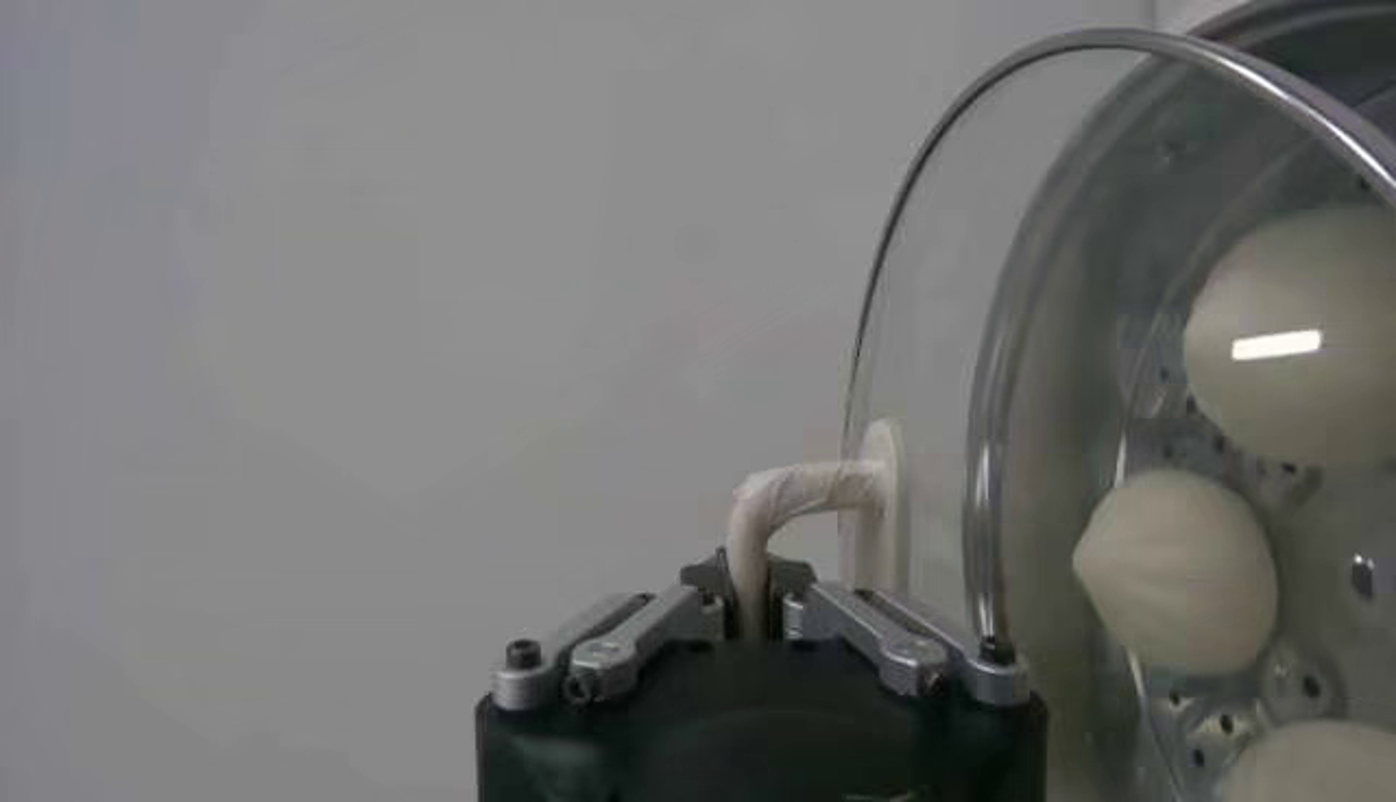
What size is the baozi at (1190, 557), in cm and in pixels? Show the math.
True size ≈ 6.8 cm
Opposite edges: (1139, 660), (1225, 488)
Apparent size = sqrt((1225 - 1139)^2 + (660 - 488)^2) = 192 px
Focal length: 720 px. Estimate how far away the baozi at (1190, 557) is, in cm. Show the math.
Distance from the camera = focal length * true size / apparent size = 720 * 6.8 / 192 = 25.5 cm
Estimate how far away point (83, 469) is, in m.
0.497
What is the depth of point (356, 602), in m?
0.512
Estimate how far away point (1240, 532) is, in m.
0.238
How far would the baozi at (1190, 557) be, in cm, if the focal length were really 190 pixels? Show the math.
Distance from the camera = focal length * true size / apparent size = 190 * 6.8 / 192 = 6.7 cm
